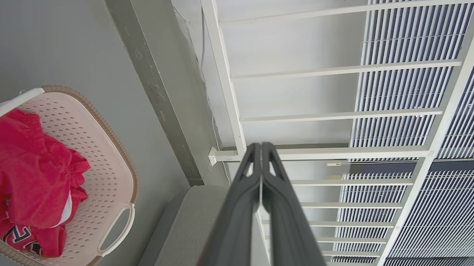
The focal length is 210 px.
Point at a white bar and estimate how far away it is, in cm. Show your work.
Position in the image: (446, 63)
Opposite edges: (230, 78), (461, 62)
Size in the image = sqrt((461 - 230)^2 + (78 - 62)^2) = 232 px
Real size ≈ 77.0 cm
Depth = focal length * real size / size in the image = 210 * 77.0 / 232 = 69.7 cm
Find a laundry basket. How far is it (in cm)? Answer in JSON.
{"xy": [73, 123], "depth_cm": 37.7}
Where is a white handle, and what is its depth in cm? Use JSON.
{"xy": [129, 206], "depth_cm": 44.0}
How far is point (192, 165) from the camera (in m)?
0.893
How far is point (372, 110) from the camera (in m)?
0.820
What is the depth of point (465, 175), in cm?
99.1
